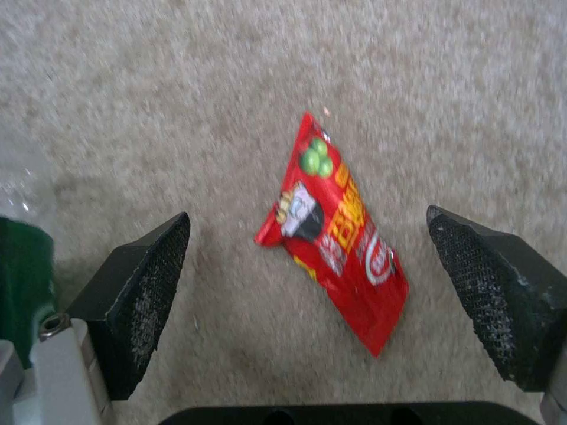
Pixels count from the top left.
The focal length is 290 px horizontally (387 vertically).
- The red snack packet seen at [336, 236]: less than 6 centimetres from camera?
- nope
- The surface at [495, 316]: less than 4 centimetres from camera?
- nope
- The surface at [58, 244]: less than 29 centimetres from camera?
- yep
